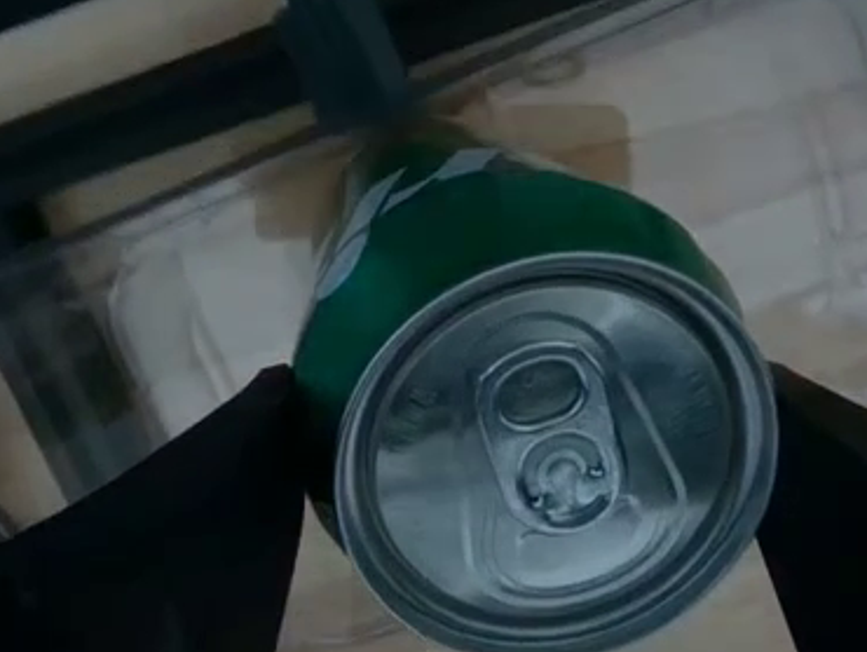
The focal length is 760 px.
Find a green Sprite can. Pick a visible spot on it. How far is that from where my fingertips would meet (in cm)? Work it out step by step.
Where the fingertips would meet: at (502, 405), depth ≈ 11.0 cm
Green Sprite can: at (533, 374), depth ≈ 8.8 cm
Forward = object depth − fingertip depth = 8.8 − 11.0 = -2.2 cm
Right of the fingertips ≈ 0.2 cm
Down from the fingertips ≈ -0.7 cm
Distance = √(forward² + right² + down²) = √((-2.2)² + 0.2² + (-0.7)²) = 2.3 cm
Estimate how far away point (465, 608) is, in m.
0.092
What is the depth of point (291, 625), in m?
0.240
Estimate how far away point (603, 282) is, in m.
0.085
